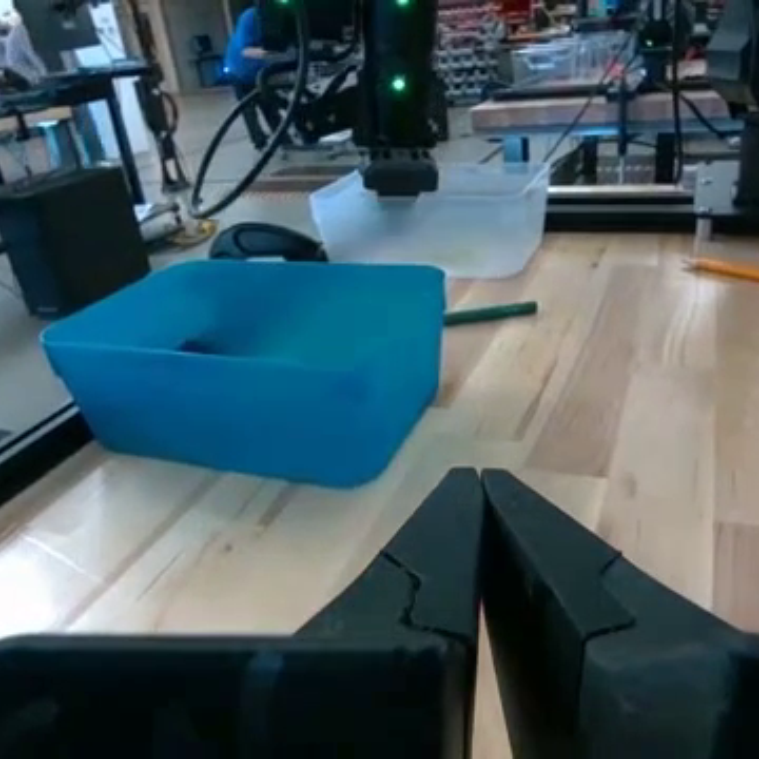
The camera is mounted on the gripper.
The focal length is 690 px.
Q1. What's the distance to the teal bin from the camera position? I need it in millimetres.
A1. 300mm

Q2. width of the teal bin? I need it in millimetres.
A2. 196mm

